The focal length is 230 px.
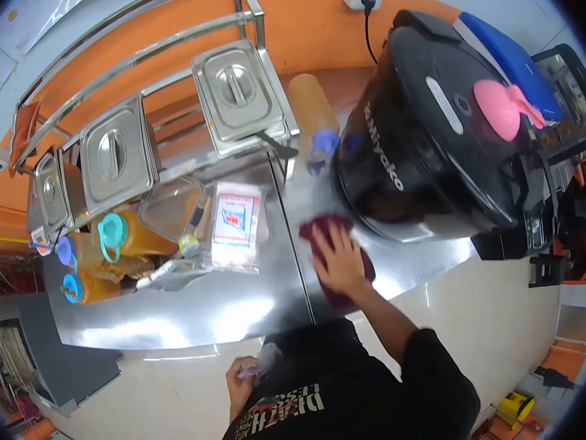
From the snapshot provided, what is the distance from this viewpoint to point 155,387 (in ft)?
3.75

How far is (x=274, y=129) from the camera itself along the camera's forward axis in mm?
311

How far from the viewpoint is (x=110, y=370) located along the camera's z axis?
96.3 centimetres

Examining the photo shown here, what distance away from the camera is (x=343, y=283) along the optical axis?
48.8 centimetres

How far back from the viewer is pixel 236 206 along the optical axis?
0.37 meters

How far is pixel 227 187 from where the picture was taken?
0.38 metres

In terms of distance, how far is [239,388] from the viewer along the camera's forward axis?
365mm

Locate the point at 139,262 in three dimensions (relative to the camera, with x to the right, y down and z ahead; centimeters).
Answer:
(-31.3, 8.9, 37.7)

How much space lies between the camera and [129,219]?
0.32m

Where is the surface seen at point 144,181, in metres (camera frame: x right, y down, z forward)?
(-0.225, -0.059, 0.284)

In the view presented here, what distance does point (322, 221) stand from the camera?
0.50 metres
